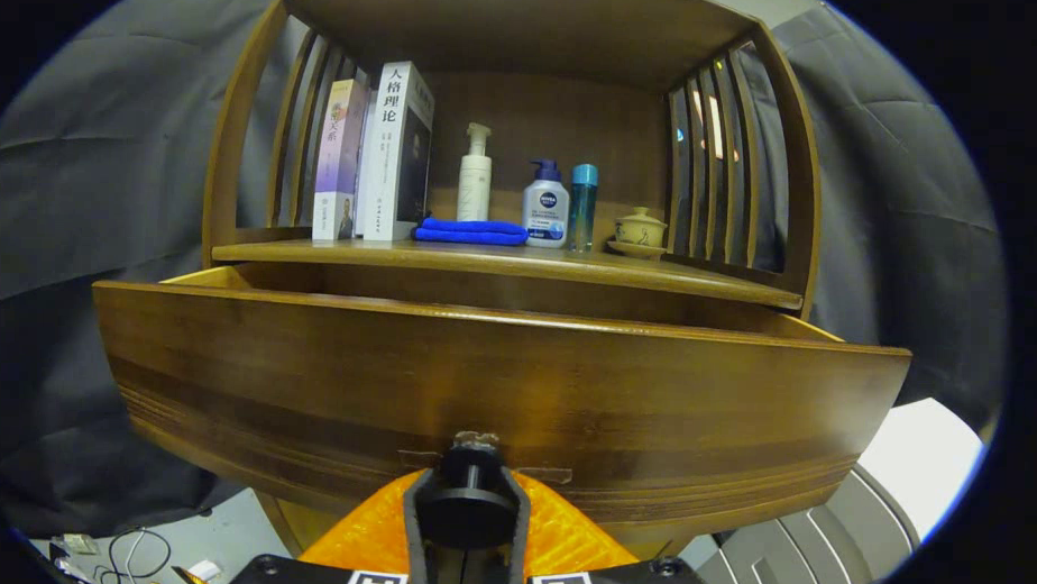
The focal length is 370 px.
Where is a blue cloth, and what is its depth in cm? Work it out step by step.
Position in the image: (440, 229)
Edge pixels: (418, 228), (527, 234)
Size in the image = √((527 − 418)² + (234 − 228)²) = 109 px
Actual size ≈ 13.1 cm
Depth = focal length × actual size / size in the image = 370 × 13.1 / 109 = 44.5 cm
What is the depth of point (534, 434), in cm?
14.4
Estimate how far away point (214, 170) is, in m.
0.247
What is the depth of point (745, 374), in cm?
13.1
